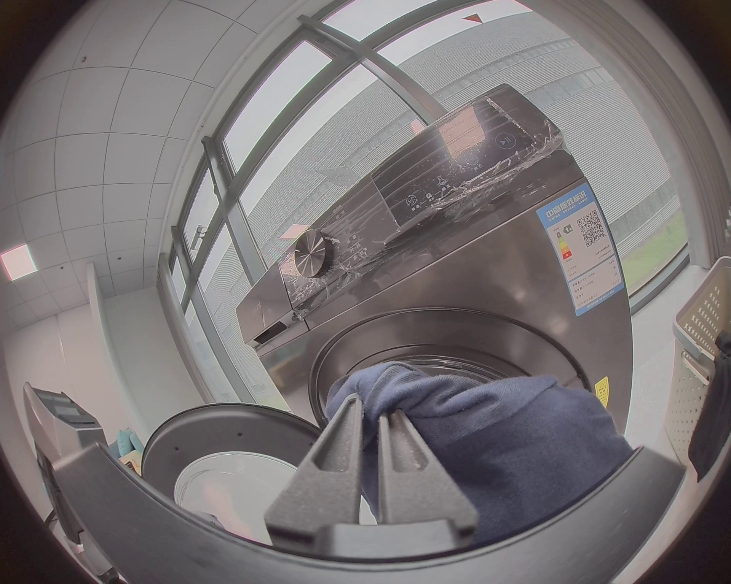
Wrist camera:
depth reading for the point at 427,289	20 centimeters
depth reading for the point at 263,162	128 centimeters
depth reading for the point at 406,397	7 centimeters
